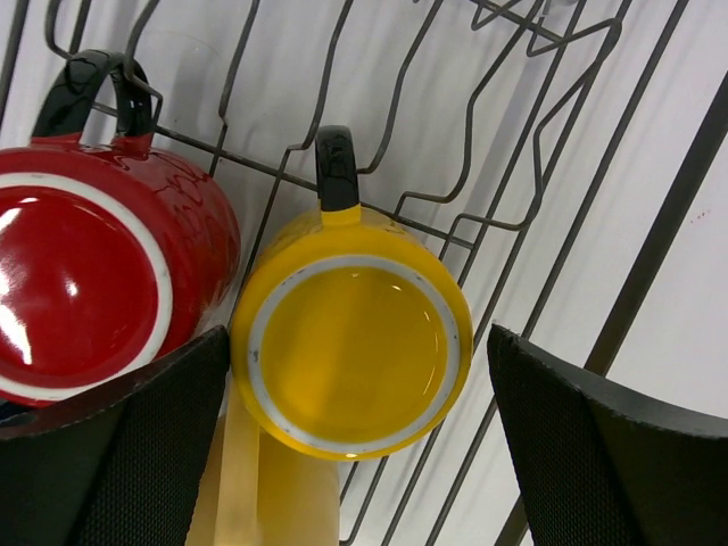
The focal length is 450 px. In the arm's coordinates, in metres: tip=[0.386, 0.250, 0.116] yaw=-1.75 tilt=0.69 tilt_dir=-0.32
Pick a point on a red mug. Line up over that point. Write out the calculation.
Red mug: at (120, 236)
Where the gripper would land: (356, 336)
Offset right in the image ≈ -0.069 m
Offset up in the image ≈ 0.035 m
Image right, in the arm's axes = (cos(yaw), sin(yaw)) = (cos(-1.75), sin(-1.75)) = (-0.178, -0.984)
Image up, in the arm's axes = (-sin(yaw), cos(yaw)) = (0.984, -0.178)
Move = offset right * image right + offset up * image up = -0.069 * (-0.178, -0.984) + 0.035 * (0.984, -0.178) = (0.047, 0.062) m
Target = tip + move = (0.386, 0.250) + (0.047, 0.062) = (0.433, 0.312) m
Distance to move = sqrt(0.047^2 + 0.062^2) = 0.078 m
Lined up before the move (within 0.02 m)? 0.078 >= 0.02, so no
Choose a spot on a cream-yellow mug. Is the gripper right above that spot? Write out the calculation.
Cream-yellow mug: at (353, 327)
Where the gripper would land: (356, 336)
Offset right in the image ≈ -0.002 m
Offset up in the image ≈ 0.005 m
Image right, in the arm's axes = (cos(yaw), sin(yaw)) = (cos(-1.75), sin(-1.75)) = (-0.178, -0.984)
Image up, in the arm's axes = (-sin(yaw), cos(yaw)) = (0.984, -0.178)
Move = offset right * image right + offset up * image up = -0.002 * (-0.178, -0.984) + 0.005 * (0.984, -0.178) = (0.005, 0.001) m
Target = tip + move = (0.386, 0.250) + (0.005, 0.001) = (0.391, 0.251) m
Distance to move = sqrt(0.005^2 + 0.001^2) = 0.005 m
Lined up (within 0.02 m)? 0.005 < 0.02, so yes
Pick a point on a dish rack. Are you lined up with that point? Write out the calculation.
Dish rack: at (529, 17)
Where the gripper would land: (356, 336)
Offset right in the image ≈ 0.097 m
Offset up in the image ≈ 0.132 m
Image right, in the arm's axes = (cos(yaw), sin(yaw)) = (cos(-1.75), sin(-1.75)) = (-0.178, -0.984)
Image up, in the arm's axes = (-sin(yaw), cos(yaw)) = (0.984, -0.178)
Move = offset right * image right + offset up * image up = 0.097 * (-0.178, -0.984) + 0.132 * (0.984, -0.178) = (0.113, -0.119) m
Target = tip + move = (0.386, 0.250) + (0.113, -0.119) = (0.499, 0.131) m
Distance to move = sqrt(0.113^2 + (-0.119)^2) = 0.164 m
Lined up (within 0.02 m)? 0.164 >= 0.02, so no
